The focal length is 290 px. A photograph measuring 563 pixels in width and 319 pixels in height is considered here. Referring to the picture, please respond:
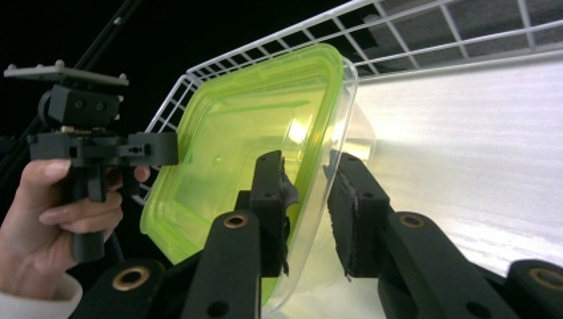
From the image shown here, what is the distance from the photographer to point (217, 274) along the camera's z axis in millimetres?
51

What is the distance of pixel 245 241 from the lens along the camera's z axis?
0.06m

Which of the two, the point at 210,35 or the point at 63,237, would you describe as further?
the point at 210,35

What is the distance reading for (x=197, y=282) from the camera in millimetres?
49

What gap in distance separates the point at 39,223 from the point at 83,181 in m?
0.05

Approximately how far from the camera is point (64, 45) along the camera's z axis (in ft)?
3.02

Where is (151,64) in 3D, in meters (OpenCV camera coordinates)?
(-0.491, -0.359, 1.086)

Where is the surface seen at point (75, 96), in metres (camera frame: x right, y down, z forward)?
(-0.171, -0.053, 0.239)

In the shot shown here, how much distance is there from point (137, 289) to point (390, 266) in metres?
0.05

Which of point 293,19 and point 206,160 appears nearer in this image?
point 206,160

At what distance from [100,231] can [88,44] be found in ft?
3.17

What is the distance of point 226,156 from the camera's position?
0.19m

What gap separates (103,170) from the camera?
218 mm

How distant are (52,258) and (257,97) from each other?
0.751ft

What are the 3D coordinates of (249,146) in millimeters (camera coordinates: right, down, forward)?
(-20, -8, 183)

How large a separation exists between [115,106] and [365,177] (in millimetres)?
268

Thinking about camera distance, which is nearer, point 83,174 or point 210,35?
point 83,174

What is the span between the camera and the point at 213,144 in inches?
7.98

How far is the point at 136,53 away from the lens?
3.434 feet

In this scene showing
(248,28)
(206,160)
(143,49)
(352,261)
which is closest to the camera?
(352,261)

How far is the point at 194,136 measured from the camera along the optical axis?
21.8cm

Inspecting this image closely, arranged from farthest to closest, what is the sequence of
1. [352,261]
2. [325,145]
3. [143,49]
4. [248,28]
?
[248,28]
[143,49]
[325,145]
[352,261]

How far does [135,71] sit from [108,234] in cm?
96.0
